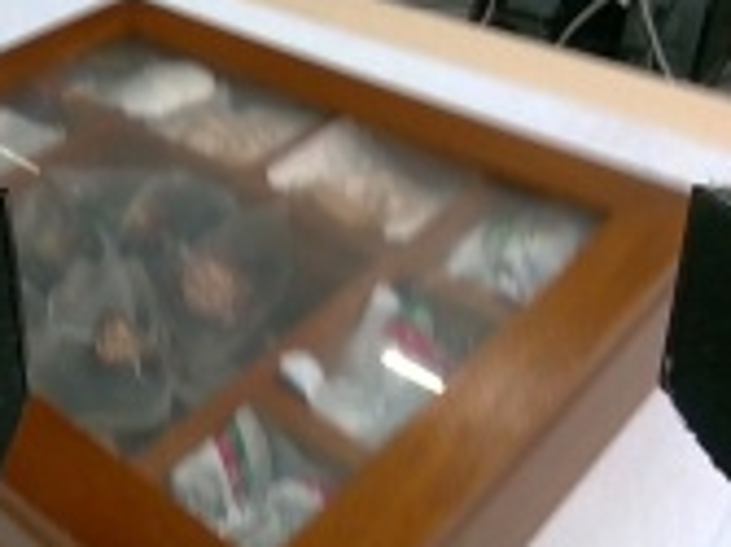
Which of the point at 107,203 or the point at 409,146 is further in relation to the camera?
the point at 409,146

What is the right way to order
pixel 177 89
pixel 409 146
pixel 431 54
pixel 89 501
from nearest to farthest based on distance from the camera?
pixel 89 501 → pixel 409 146 → pixel 177 89 → pixel 431 54

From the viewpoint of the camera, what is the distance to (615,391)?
267mm

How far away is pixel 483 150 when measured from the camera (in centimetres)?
31.5

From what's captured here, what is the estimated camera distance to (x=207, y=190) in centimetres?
30.4

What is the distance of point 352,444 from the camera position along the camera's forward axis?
8.85 inches

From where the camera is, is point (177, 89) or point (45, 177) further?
point (177, 89)

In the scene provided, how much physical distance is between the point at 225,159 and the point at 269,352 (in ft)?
0.312

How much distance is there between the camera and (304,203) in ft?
0.981

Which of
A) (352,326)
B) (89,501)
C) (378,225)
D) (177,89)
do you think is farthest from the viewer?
(177,89)

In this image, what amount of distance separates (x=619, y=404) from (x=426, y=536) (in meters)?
0.101

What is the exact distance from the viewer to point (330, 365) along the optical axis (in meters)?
0.245

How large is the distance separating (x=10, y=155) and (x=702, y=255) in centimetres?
26.5

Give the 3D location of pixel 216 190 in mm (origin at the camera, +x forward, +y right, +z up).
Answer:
(304, -48, 27)

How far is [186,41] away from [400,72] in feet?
0.464

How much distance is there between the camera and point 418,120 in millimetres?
327

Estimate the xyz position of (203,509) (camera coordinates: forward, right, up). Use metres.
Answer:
(0.211, -0.037, -0.053)

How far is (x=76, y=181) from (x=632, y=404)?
0.188 metres

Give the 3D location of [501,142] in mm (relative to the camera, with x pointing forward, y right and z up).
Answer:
(313, 43, 42)

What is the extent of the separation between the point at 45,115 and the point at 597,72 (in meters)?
0.276

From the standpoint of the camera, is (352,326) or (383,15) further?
(383,15)

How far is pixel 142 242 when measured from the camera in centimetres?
28.3

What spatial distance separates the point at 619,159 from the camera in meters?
0.422
